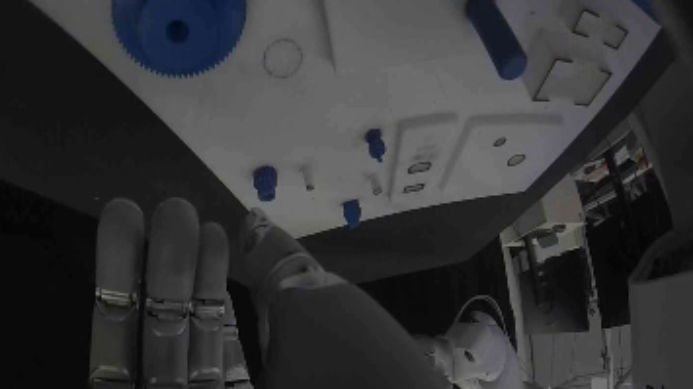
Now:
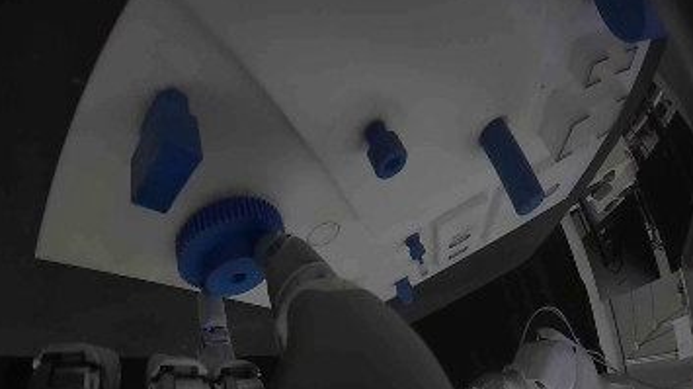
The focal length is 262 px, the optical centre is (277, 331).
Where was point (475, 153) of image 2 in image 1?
[461, 18]
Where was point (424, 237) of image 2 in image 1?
[386, 136]
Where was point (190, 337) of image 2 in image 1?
[105, 178]
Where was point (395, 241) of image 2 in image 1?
[355, 130]
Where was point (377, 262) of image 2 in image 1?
[331, 156]
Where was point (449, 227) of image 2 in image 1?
[415, 135]
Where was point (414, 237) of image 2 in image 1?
[376, 133]
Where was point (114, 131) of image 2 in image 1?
out of view
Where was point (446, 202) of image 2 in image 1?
[417, 99]
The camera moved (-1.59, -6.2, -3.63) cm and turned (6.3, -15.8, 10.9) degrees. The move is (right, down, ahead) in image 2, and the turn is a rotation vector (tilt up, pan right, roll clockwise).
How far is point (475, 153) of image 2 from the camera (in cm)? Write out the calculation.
Same point in image 1: (461, 18)
Lens distortion: too large to triangulate
Depth by eye ≈ 10.2 cm
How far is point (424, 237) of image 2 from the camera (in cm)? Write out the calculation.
Same point in image 1: (386, 136)
Lens distortion: too large to triangulate
Depth by eye ≈ 21.6 cm
